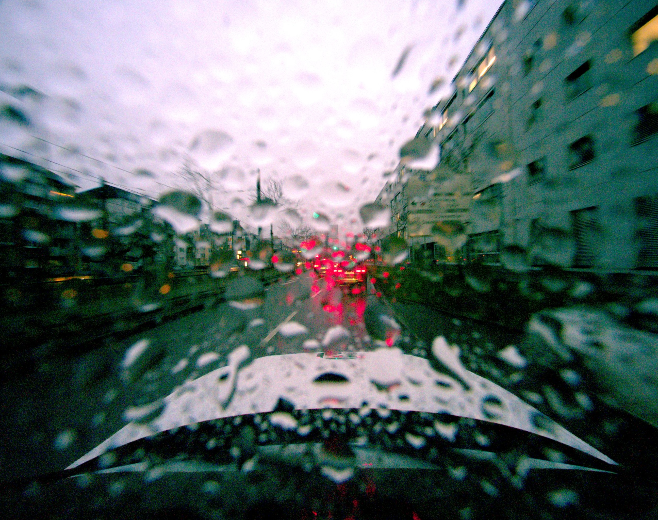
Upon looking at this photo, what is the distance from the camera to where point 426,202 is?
994 centimetres

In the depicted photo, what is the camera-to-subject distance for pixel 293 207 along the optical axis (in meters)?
23.8

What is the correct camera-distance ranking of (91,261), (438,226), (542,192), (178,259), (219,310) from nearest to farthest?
(219,310) < (438,226) < (542,192) < (91,261) < (178,259)

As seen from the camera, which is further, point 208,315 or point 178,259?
point 178,259

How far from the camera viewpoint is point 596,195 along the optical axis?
11602 mm

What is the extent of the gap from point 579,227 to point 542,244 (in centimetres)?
242

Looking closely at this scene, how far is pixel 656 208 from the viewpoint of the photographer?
31.6 ft

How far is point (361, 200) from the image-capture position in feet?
33.5

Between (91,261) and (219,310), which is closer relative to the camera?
(219,310)

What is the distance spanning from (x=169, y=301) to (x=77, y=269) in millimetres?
46008

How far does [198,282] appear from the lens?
9.45 m

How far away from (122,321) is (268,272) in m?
13.6

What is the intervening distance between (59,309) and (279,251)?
21.6 m

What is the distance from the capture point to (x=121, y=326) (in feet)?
18.7

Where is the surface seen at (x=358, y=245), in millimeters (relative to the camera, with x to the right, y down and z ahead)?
(1275, -646, 12522)

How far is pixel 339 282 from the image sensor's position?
12.4 m

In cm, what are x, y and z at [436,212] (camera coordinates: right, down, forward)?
(393, -175, 942)

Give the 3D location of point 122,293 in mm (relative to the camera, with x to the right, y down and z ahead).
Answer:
(-5234, 855, 6102)

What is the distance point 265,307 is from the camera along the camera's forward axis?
26.3ft

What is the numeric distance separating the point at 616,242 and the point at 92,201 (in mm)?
69379

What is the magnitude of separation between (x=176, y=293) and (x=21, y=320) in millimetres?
4015

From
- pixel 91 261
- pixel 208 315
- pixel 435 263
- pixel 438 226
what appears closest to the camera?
pixel 208 315
